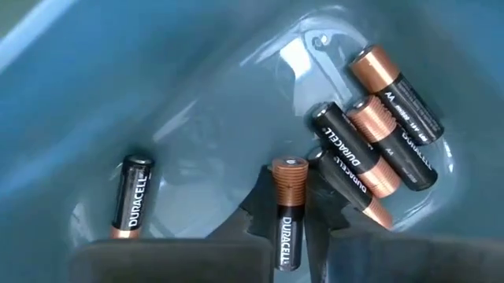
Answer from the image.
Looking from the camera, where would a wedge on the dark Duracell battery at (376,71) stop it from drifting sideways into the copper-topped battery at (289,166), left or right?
left
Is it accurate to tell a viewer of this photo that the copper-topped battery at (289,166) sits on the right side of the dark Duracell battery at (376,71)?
no
